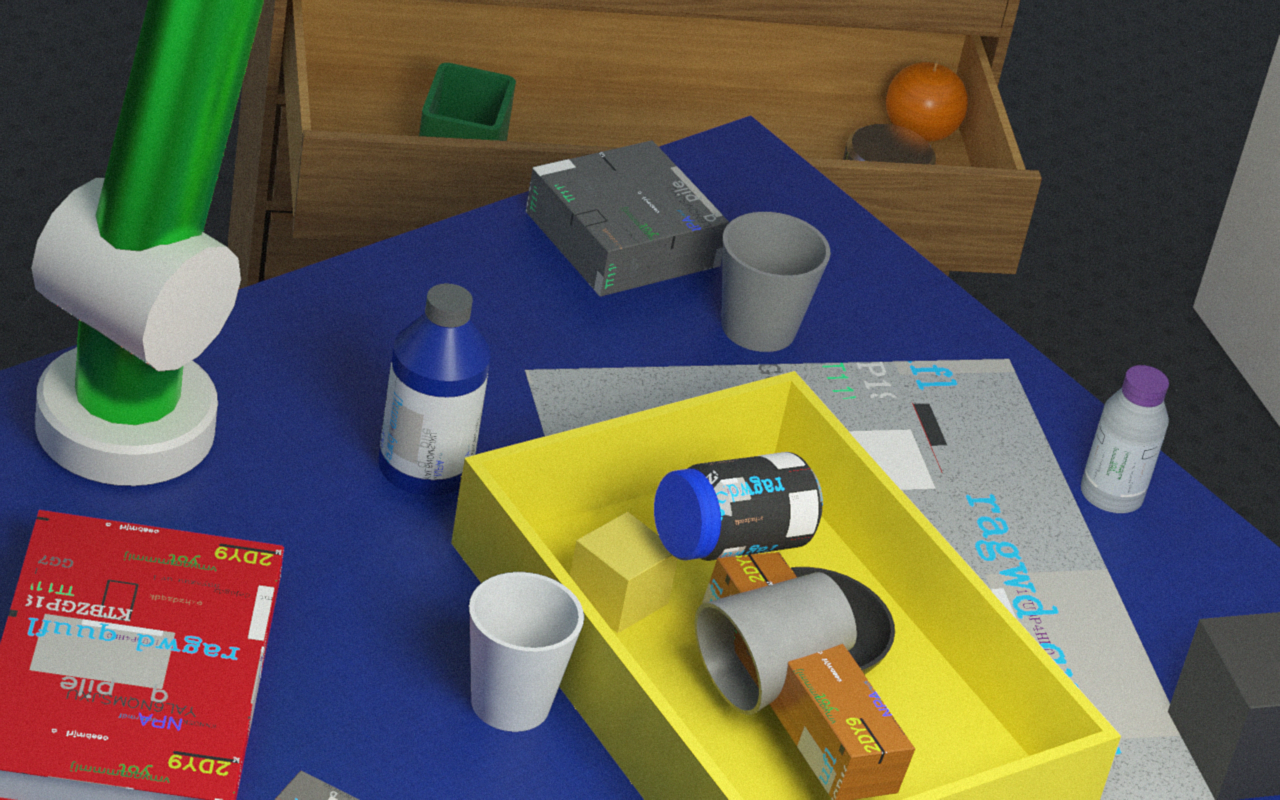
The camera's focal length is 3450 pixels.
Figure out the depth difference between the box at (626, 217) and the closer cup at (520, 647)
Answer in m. around 0.43 m
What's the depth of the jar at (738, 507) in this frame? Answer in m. around 2.19 m
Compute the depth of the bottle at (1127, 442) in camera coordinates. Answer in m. around 2.39 m
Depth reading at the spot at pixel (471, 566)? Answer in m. around 2.28 m
